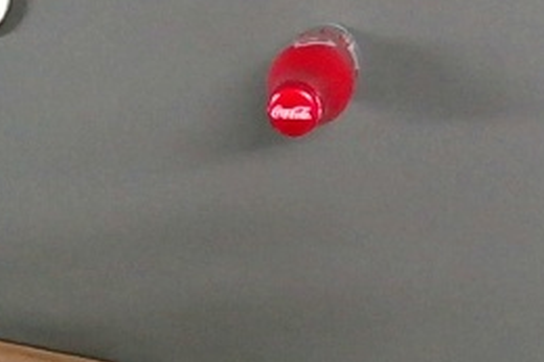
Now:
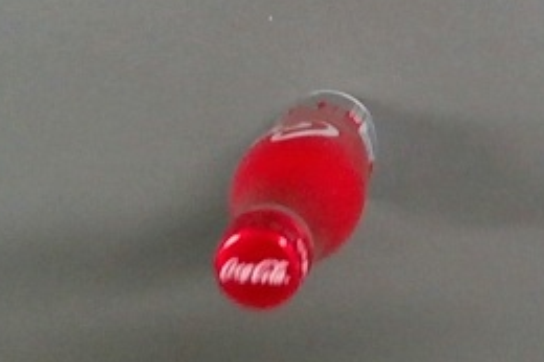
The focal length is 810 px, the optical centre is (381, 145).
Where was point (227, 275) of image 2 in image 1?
[275, 115]
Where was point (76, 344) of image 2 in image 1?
[144, 206]
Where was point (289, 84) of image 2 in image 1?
[298, 19]
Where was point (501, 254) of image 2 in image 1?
[447, 139]
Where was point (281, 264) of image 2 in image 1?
[306, 109]
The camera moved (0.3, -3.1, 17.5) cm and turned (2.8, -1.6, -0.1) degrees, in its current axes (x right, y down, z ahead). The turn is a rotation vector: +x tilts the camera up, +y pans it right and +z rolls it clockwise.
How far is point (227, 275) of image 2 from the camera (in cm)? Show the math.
Same point in image 1: (275, 115)
Lens distortion: small
Without the rotation = (275, 115) rotated by (-2.8, 1.6, 0.1) degrees = (298, 154)
Parallax in y = 154 - 275 = -121 px
Pixels from centre = 154 - 145 = 9 px
Depth = (focal length × move down - pixels from centre × move ahead) / parallax = (810 × (-3.1) - 9 × 17.5) / (-121) = (-2511 - 157.5) / (-121) = -2668.5 / (-121) = 22.1 cm
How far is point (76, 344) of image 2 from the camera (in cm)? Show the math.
Same point in image 1: (144, 206)
Lens distortion: small
Without the rotation = (144, 206) rotated by (-2.8, 1.6, 0.1) degrees = (167, 245)
Parallax in y = 245 - 344 = -99 px
Pixels from centre = 245 - 145 = 100 px
Depth = (focal length × move down - pixels from centre × move ahead) / parallax = (810 × (-3.1) - 100 × 17.5) / (-99) = (-2511 - 1750) / (-99) = -4261 / (-99) = 43.0 cm
